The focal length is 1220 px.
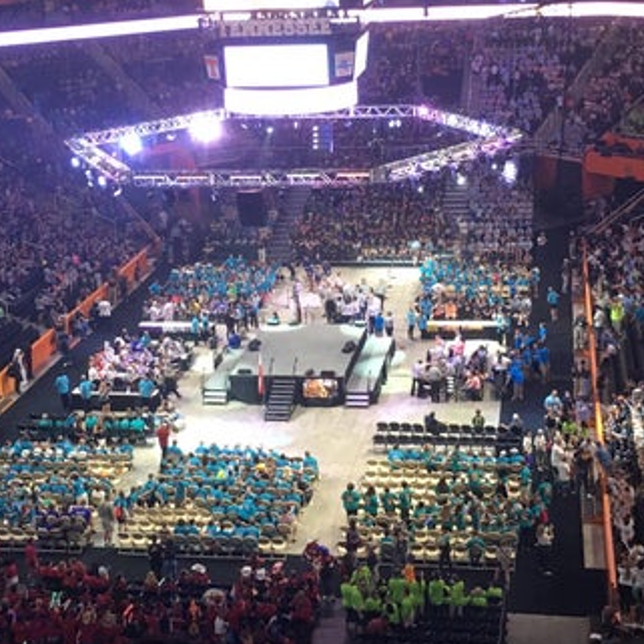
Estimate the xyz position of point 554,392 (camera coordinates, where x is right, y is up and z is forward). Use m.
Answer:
(5.32, -1.60, 28.05)

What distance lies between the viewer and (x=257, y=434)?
90.8ft

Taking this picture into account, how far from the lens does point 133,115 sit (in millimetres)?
45702

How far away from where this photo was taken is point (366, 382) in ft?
95.7

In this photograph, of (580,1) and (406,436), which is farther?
(580,1)

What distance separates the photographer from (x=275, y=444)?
1067 inches

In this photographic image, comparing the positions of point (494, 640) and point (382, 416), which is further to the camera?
point (382, 416)

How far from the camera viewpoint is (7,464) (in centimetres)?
2514

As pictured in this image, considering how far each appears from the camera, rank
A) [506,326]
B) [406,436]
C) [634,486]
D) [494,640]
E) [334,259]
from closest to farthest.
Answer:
[494,640] → [634,486] → [406,436] → [506,326] → [334,259]

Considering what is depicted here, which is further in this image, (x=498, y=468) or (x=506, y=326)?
(x=506, y=326)

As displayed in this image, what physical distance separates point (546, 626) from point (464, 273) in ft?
57.2

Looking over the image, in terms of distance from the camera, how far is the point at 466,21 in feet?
150

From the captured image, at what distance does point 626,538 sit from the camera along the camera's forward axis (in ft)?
64.3

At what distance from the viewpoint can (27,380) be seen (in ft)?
100

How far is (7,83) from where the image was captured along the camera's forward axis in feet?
146

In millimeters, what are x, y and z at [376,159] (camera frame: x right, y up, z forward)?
(1915, 5752, 43047)

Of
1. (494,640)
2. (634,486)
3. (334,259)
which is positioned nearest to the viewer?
(494,640)

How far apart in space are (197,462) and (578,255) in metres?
16.0

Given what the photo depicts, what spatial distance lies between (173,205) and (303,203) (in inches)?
181

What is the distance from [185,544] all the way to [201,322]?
476 inches

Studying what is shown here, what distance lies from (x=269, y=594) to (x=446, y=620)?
271 centimetres

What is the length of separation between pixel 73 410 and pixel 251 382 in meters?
4.24

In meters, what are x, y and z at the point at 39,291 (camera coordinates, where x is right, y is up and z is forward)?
(-7.92, 0.85, 34.13)
